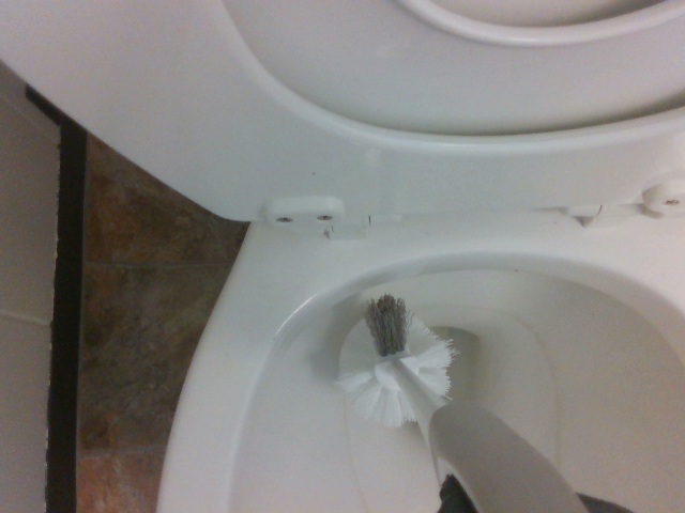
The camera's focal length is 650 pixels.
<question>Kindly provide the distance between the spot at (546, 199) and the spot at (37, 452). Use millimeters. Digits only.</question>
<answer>529</answer>
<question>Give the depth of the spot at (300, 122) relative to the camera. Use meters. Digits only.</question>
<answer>0.247</answer>
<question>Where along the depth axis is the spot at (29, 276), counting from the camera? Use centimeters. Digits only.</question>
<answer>61.2</answer>
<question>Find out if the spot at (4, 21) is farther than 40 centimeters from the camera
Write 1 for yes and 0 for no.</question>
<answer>0</answer>
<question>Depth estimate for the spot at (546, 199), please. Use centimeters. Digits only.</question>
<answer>31.5</answer>
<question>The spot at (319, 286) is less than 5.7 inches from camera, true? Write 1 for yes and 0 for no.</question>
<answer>0</answer>
